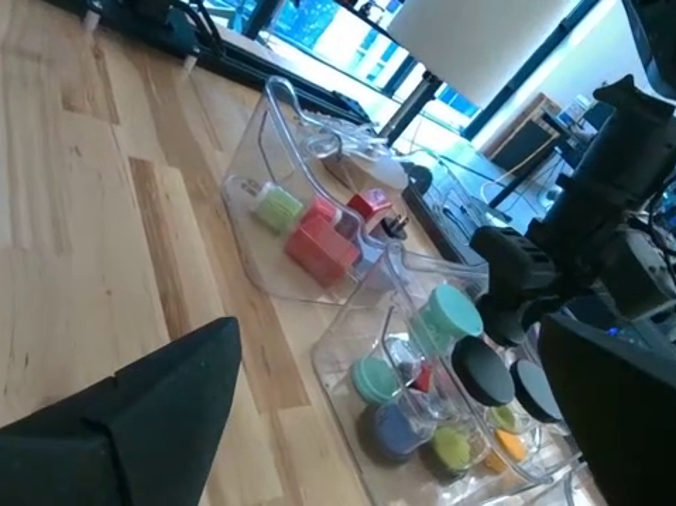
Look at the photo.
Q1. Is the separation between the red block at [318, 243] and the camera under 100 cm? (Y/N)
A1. Y

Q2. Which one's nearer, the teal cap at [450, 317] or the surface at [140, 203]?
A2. The teal cap at [450, 317]

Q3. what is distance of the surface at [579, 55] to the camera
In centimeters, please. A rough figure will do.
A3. 401 cm

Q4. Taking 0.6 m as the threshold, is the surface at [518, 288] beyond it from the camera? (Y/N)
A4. N

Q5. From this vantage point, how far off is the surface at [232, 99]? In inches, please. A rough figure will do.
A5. 22 in

